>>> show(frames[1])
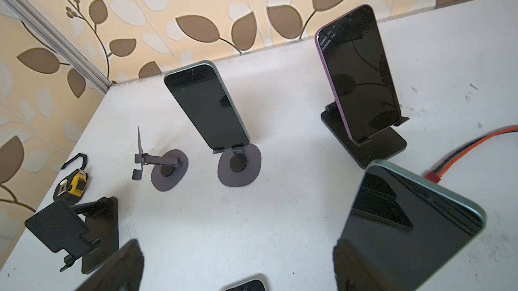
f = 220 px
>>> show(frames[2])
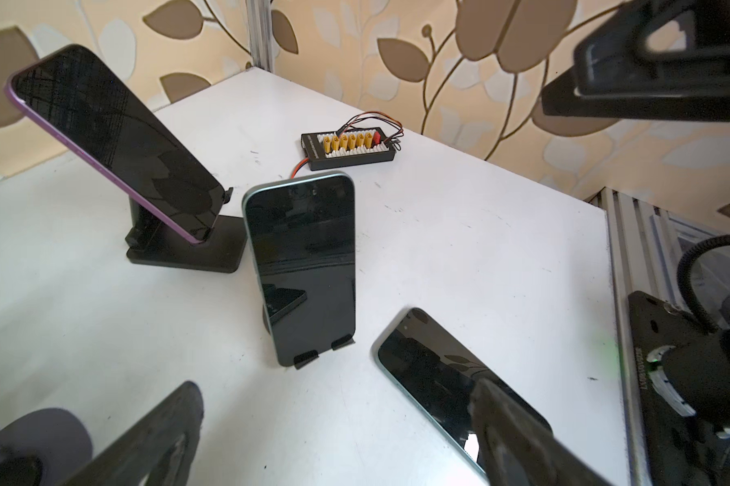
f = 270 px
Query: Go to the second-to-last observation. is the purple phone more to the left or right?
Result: right
